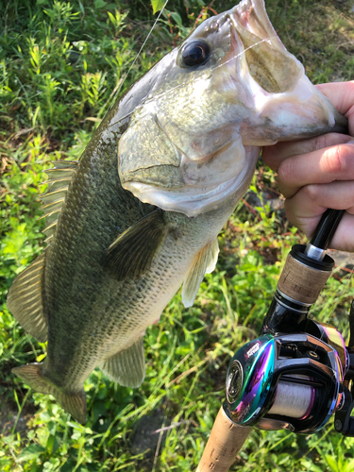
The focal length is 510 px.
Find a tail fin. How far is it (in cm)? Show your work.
Location: (50, 388)
Endpoints: (15, 367), (85, 413)
Apparent size = √((85 - 15)² + (413 - 367)²) = 84 px
Real size ≈ 6.7 cm
Distance = focal length · real size / apparent size = 510 · 6.7 / 84 = 40.7 cm
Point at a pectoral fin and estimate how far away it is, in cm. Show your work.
Location: (136, 247)
Endpoints: (111, 276), (162, 213)
Apparent size = √((162 - 111)² + (276 - 213)²) = 81 px
Real size ≈ 5.0 cm
Distance = focal length · real size / apparent size = 510 · 5.0 / 81 = 31.5 cm
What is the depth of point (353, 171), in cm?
26.7
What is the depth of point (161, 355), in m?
0.505
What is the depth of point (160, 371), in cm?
49.5
